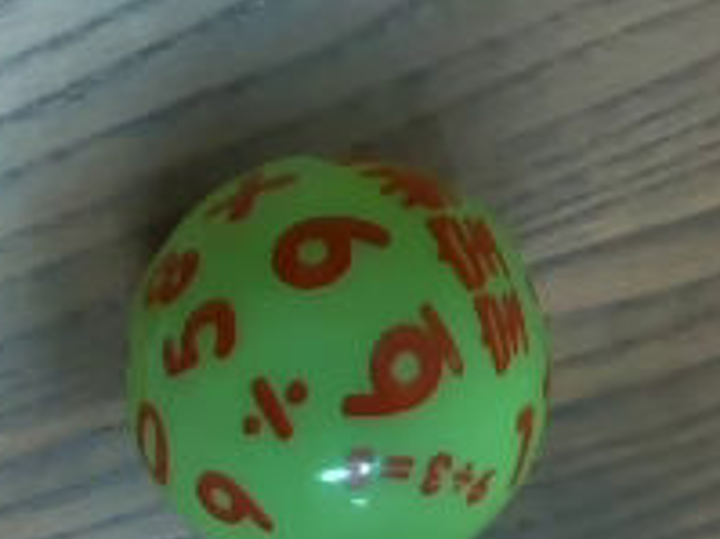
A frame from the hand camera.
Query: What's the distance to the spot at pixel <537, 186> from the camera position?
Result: Roughly 22 cm.
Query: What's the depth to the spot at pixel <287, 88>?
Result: Approximately 21 cm.
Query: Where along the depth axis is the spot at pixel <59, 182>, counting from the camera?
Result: 21 cm or so.
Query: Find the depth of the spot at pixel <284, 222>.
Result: Roughly 16 cm from the viewpoint.
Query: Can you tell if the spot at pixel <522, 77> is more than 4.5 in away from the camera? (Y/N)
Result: Y
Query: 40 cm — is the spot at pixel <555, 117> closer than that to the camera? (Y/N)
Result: Y
